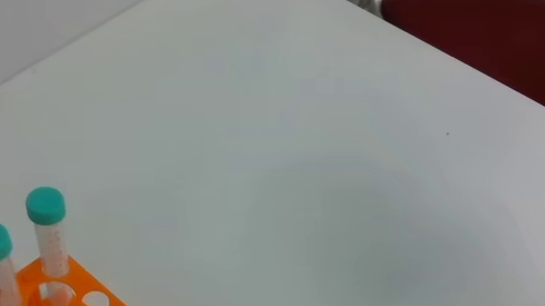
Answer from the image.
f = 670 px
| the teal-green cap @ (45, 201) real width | 1.9 centimeters |
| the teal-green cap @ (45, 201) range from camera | 35.9 centimeters |
